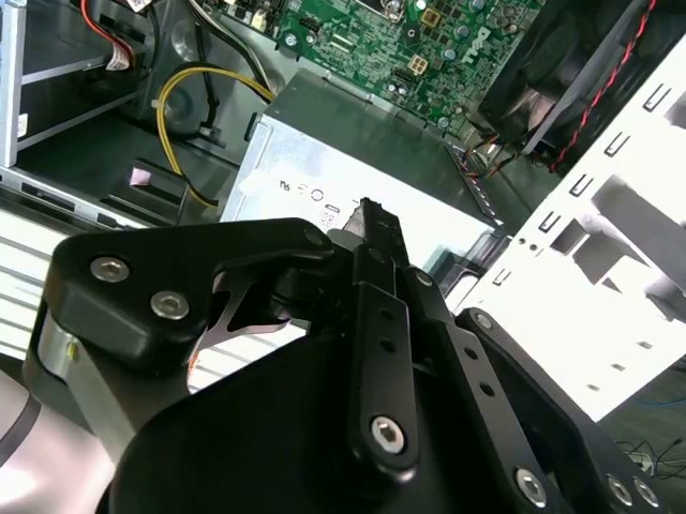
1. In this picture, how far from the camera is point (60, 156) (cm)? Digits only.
26.4
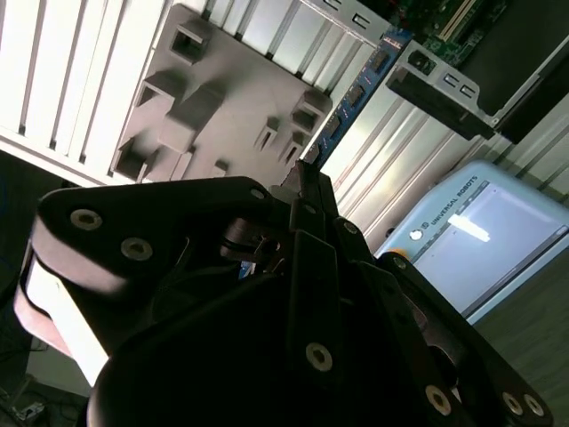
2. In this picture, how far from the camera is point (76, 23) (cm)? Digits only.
38.8
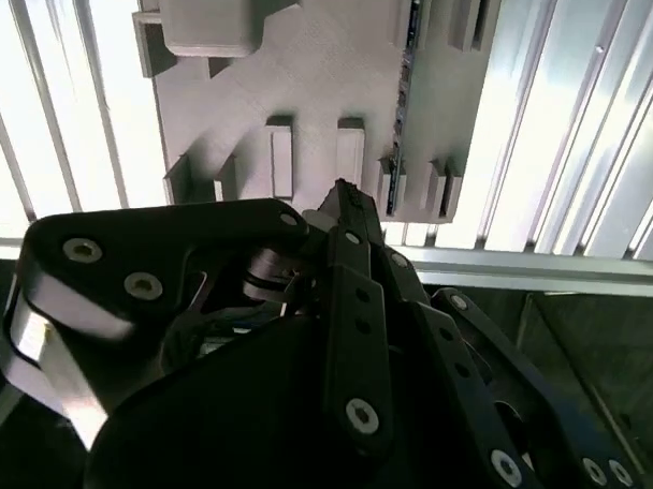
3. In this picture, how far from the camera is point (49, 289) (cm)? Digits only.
7.1
